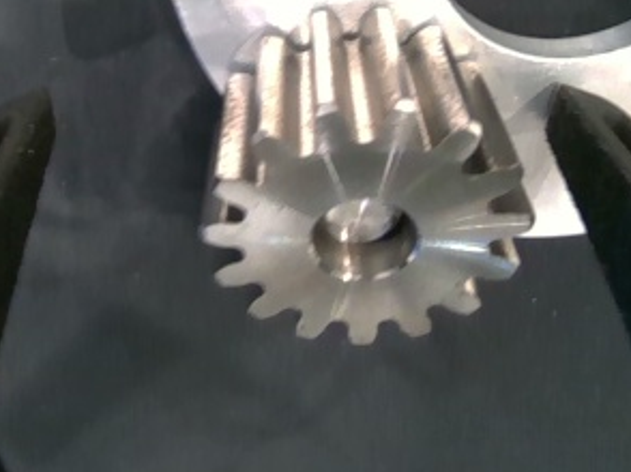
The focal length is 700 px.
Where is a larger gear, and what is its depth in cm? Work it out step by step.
Pixel: (406, 170)
Endpoints: (218, 152), (526, 199)
Size in pixels = √((526 - 218)² + (199 - 152)²) = 312 px
Real size ≈ 4.6 cm
Depth = focal length · real size / size in pixels = 700 · 4.6 / 312 = 10.3 cm
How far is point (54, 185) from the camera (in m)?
0.159
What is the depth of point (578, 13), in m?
0.122
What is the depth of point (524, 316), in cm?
17.1
